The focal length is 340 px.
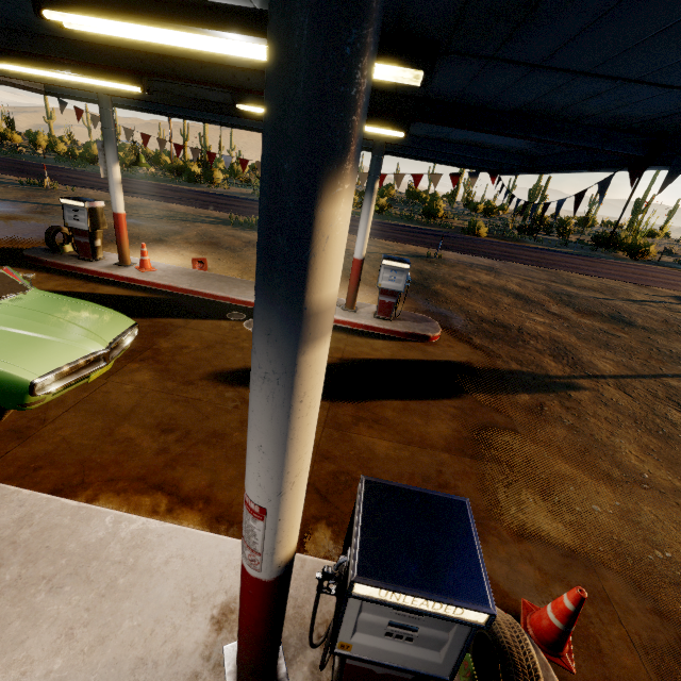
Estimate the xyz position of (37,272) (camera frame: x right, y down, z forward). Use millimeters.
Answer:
(-7488, -1671, 8422)

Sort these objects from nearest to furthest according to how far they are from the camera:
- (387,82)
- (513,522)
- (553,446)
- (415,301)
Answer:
(387,82)
(513,522)
(553,446)
(415,301)

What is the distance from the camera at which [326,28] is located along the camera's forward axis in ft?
2.46

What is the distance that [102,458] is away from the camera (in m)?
4.02

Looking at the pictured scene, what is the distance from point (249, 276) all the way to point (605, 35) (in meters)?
9.85

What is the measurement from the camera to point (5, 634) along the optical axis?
2367 mm

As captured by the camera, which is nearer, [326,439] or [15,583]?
[15,583]

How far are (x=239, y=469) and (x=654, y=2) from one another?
4.85 metres

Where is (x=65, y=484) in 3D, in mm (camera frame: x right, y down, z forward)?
(-2931, 1537, 3629)

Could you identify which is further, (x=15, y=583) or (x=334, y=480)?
(x=334, y=480)

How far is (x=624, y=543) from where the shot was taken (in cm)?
413

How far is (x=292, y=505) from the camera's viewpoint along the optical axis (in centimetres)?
149

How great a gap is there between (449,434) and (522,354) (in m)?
4.45

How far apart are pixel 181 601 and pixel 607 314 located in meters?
14.9

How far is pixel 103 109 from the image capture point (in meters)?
7.68

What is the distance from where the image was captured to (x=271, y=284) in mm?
1027

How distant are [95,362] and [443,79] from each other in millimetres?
5231

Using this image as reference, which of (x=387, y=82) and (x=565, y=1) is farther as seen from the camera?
(x=387, y=82)

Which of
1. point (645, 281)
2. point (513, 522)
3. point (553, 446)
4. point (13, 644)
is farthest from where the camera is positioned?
point (645, 281)

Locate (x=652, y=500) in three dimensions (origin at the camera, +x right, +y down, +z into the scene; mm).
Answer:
(4428, 2271, 4828)

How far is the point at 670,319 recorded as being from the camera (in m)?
12.6

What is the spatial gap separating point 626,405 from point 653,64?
23.0 ft

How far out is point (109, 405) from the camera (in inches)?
187
